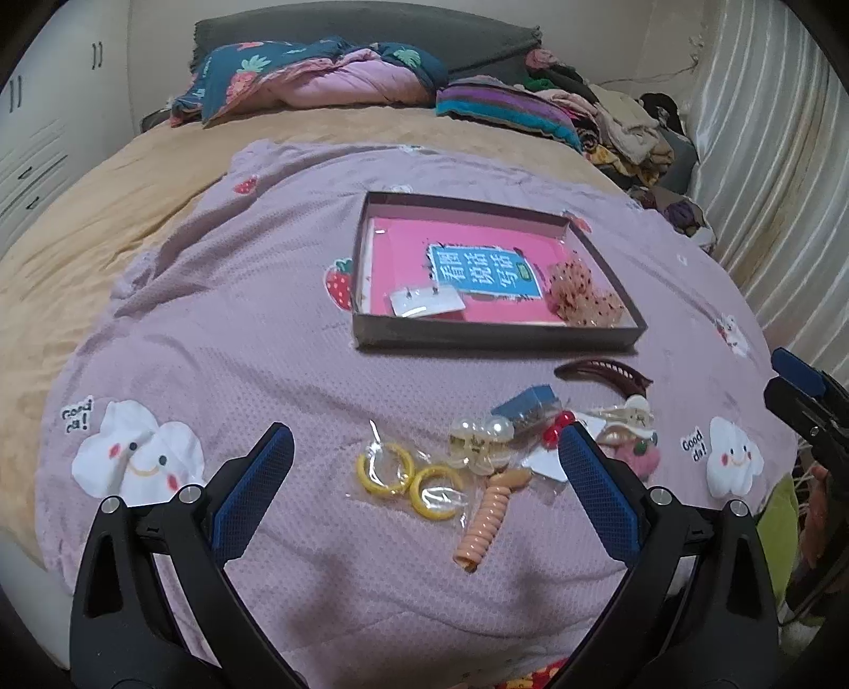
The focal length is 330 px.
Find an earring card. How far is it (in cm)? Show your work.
Position in the image: (427, 303)
Endpoints: (391, 305), (461, 296)
Span in pixels = sqrt((461 - 391)**2 + (305 - 296)**2) = 71 px
Physical span ~ 6.6 cm
Depth = focal length * physical span / span in pixels = 330 * 6.6 / 71 = 30.7 cm
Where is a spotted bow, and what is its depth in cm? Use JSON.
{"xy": [583, 297], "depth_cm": 32.5}
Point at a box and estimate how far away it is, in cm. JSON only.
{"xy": [496, 339], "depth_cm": 27.5}
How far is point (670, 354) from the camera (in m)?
0.323
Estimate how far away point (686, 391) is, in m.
0.287
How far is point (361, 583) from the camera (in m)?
0.152
